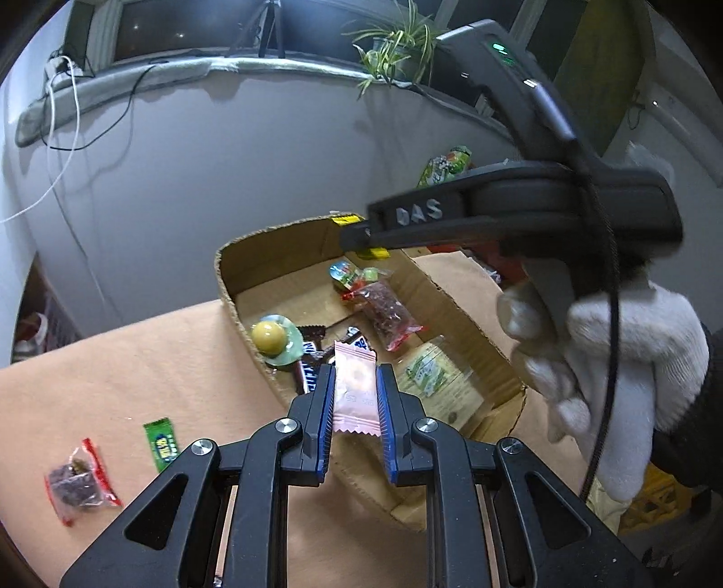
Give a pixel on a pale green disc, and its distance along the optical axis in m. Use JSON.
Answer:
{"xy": [273, 339], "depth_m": 0.209}

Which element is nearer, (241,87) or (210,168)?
(241,87)

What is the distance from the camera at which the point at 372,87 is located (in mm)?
496

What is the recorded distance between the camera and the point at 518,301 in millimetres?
99

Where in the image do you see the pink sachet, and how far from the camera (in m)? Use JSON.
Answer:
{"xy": [355, 390], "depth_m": 0.114}

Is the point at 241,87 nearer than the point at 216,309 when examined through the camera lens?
No

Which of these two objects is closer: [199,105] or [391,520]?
[391,520]

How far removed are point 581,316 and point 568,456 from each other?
12.87 inches

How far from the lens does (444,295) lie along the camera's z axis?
0.25 meters

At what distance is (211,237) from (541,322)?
27.36 inches

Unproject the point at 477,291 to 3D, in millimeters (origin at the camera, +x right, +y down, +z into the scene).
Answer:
(175, -12, 376)

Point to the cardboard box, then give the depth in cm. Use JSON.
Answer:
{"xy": [235, 289], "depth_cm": 24.8}

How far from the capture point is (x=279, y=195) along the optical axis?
63.0cm

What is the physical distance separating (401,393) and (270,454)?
53mm

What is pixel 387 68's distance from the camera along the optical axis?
38.7cm

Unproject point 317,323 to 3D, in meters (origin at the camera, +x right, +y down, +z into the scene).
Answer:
(-0.036, 0.022, 0.259)

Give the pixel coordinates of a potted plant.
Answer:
(397, 49)

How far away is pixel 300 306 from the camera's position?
0.27 metres

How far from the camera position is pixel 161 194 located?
0.45 meters

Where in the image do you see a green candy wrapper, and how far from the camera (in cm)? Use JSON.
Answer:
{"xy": [162, 444], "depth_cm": 14.7}

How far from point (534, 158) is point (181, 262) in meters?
0.74

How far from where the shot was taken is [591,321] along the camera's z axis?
0.06 m
